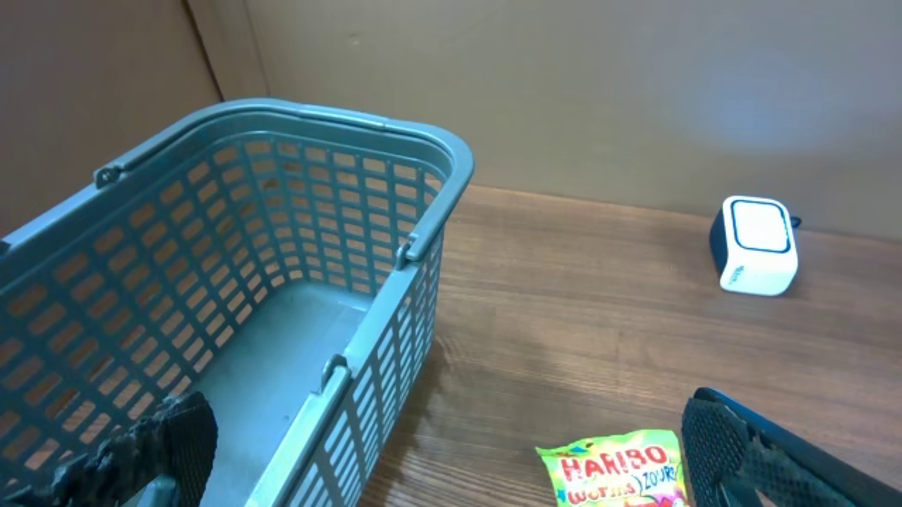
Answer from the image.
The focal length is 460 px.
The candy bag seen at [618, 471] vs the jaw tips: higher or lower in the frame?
lower
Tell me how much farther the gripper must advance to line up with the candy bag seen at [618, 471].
9.0 inches
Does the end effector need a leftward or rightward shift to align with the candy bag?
right
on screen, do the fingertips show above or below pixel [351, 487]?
above
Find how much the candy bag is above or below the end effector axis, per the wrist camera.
12.1 inches down
